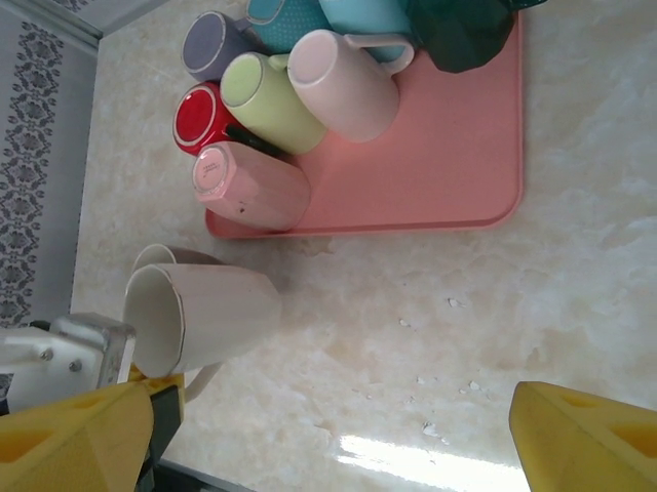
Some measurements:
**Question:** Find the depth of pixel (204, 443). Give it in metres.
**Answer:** 0.499 metres or so.

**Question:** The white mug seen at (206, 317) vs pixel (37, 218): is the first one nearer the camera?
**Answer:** Yes

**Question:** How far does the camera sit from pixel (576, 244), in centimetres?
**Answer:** Somewhere near 31.9 centimetres.

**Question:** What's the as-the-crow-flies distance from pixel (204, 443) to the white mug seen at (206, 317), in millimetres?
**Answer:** I'd say 289 millimetres.

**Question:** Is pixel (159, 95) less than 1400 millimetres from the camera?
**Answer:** Yes

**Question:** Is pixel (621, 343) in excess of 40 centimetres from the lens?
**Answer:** No

